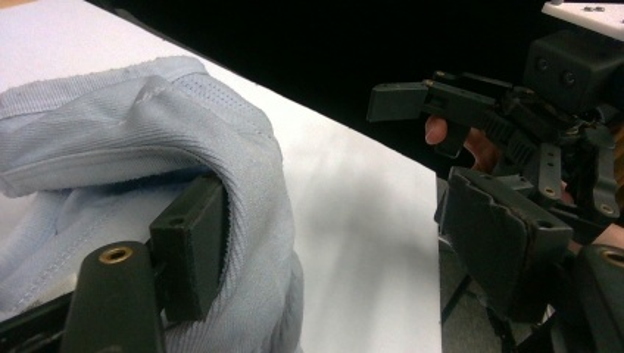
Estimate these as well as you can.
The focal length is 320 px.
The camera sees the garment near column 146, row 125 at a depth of 3.5 inches.
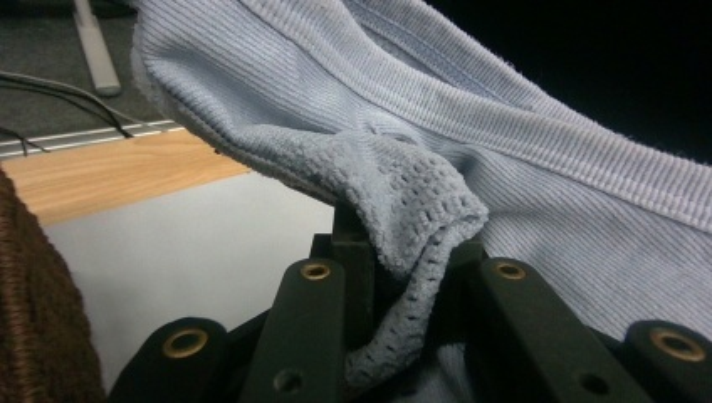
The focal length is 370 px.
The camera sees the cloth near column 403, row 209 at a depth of 3.3 inches.
